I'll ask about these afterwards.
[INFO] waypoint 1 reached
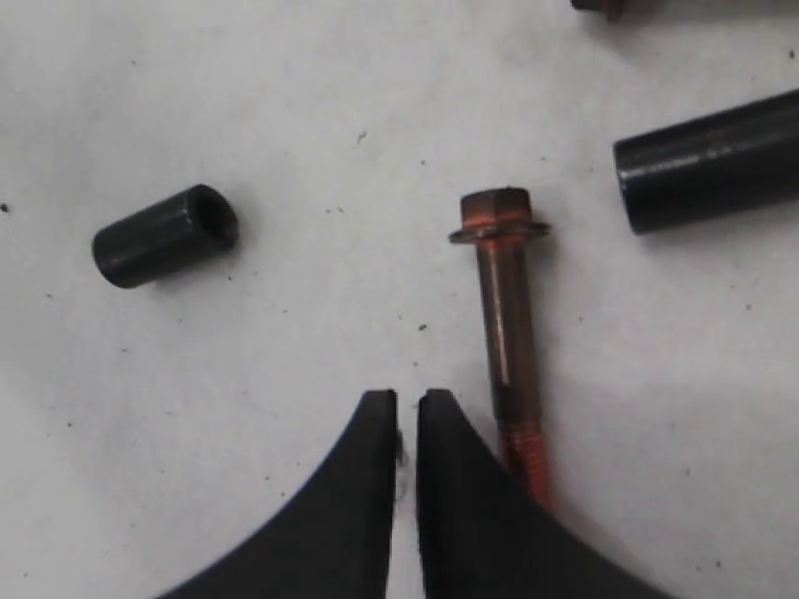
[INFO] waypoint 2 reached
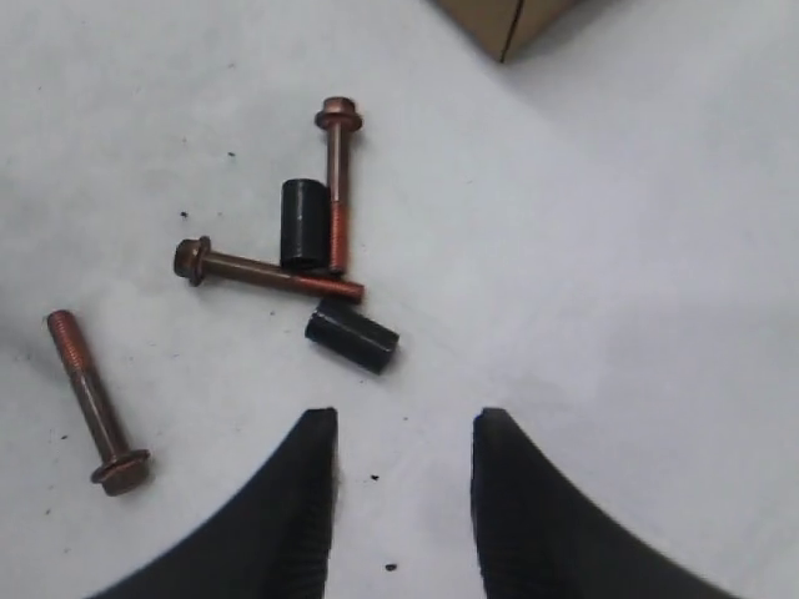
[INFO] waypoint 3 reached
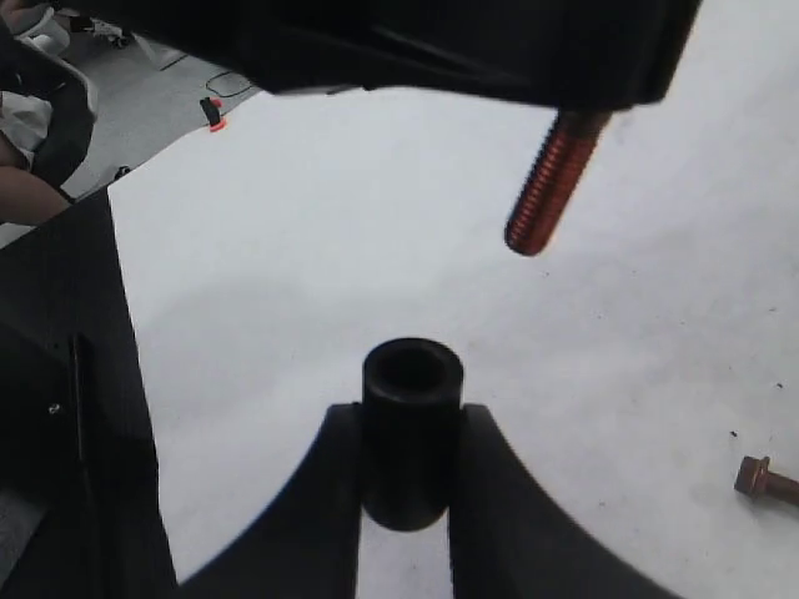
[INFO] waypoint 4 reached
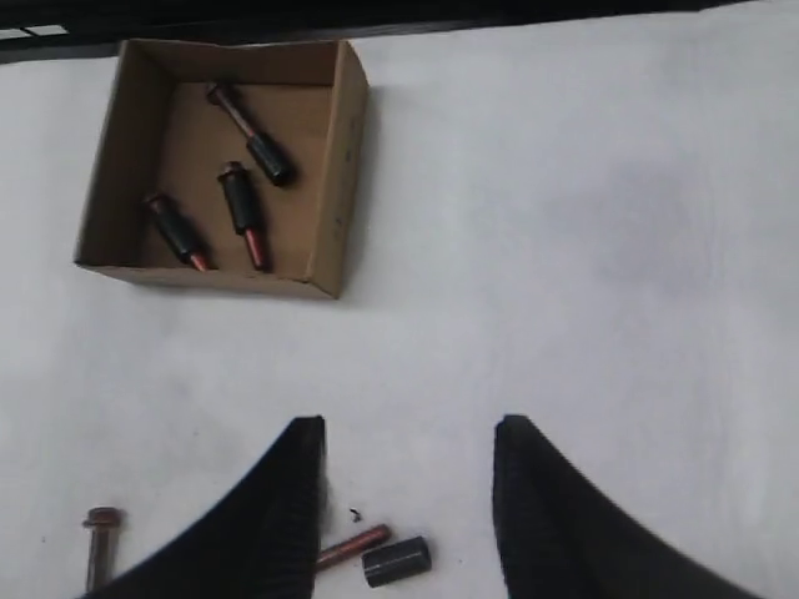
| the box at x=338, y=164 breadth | 15.6 centimeters |
